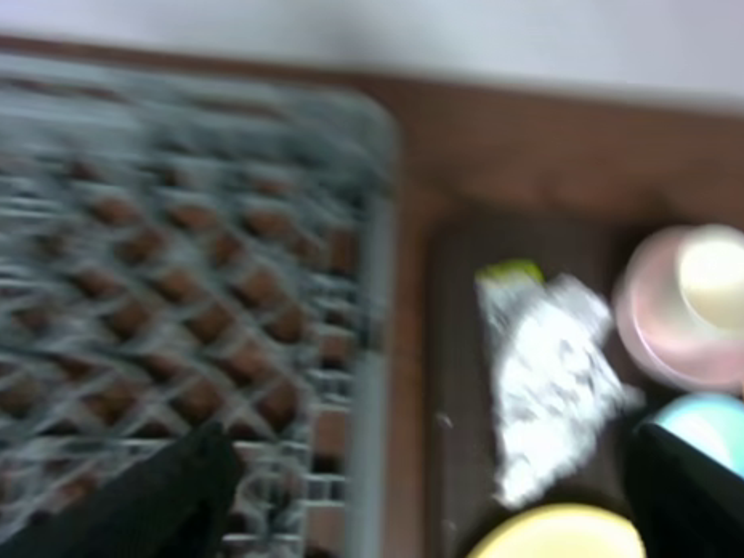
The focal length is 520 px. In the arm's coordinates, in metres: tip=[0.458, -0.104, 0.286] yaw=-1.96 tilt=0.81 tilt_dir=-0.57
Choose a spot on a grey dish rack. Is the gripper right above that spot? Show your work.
Grey dish rack: at (153, 206)
Spot straight below the gripper: (346, 451)
Offset right in the image ≈ -0.150 m
Offset up in the image ≈ 0.169 m
Image right, in the arm's axes = (cos(yaw), sin(yaw)) = (cos(-1.96), sin(-1.96)) = (-0.379, -0.925)
Image up, in the arm's axes = (-sin(yaw), cos(yaw)) = (0.925, -0.379)
Move = offset right × image right + offset up × image up = -0.150 × (-0.379, -0.925) + 0.169 × (0.925, -0.379) = (0.213, 0.075) m
Target = tip + move = (0.458, -0.104) + (0.213, 0.075) = (0.671, -0.029) m
Length of the move = √(0.213² + 0.075²) = 0.226 m
Lined up (within 0.02 m)? 0.226 ≥ 0.02, so no
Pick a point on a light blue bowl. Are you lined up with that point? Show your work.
Light blue bowl: at (707, 419)
Spot straight below the gripper: (346, 451)
Offset right in the image ≈ 0.261 m
Offset up in the image ≈ 0.024 m
Image right, in the arm's axes = (cos(yaw), sin(yaw)) = (cos(-1.96), sin(-1.96)) = (-0.379, -0.925)
Image up, in the arm's axes = (-sin(yaw), cos(yaw)) = (0.925, -0.379)
Move = offset right × image right + offset up × image up = 0.261 × (-0.379, -0.925) + 0.024 × (0.925, -0.379) = (-0.077, -0.251) m
Target = tip + move = (0.458, -0.104) + (-0.077, -0.251) = (0.381, -0.355) m
Length of the move = √((-0.077)² + (-0.251)²) = 0.263 m
Lined up (within 0.02 m)? 0.263 ≥ 0.02, so no
